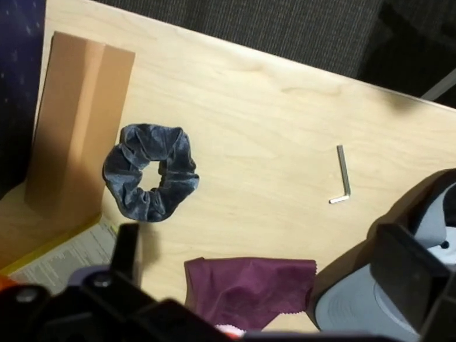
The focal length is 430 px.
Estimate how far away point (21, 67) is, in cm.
33.6
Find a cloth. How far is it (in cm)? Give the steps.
Position in the image: (245, 289)
Opposite edges: (187, 294), (310, 294)
Size in pixels = 310 - 187 = 123 px
True size ≈ 13.6 cm
Distance = focal length * true size / size in pixels = 430 * 13.6 / 123 = 47.5 cm
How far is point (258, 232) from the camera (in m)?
0.456
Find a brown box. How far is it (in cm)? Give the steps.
Position in the image: (90, 66)
Opposite edges: (56, 224), (95, 41)
Size in pixels = sqrt((95 - 56)^2 + (224 - 41)^2) = 187 px
True size ≈ 15.4 cm
Distance = focal length * true size / size in pixels = 430 * 15.4 / 187 = 35.4 cm
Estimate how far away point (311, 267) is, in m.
0.460
